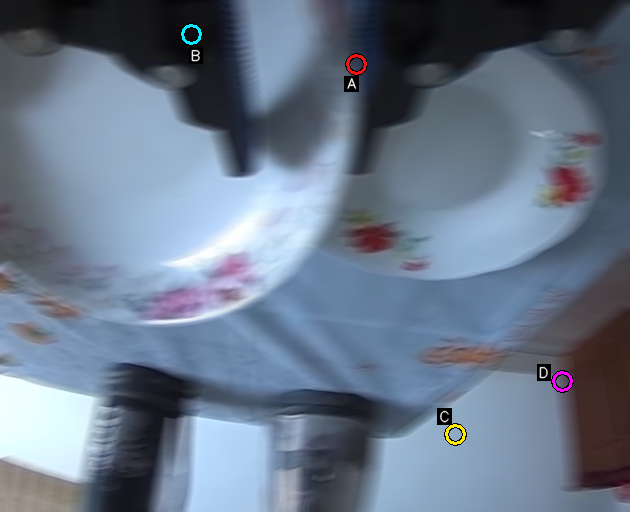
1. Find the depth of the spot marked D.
2209 millimeters from the camera.
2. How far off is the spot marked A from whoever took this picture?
89 millimeters, roughly.
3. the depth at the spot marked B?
Approximately 73 millimeters.
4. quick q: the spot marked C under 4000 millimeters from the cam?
yes
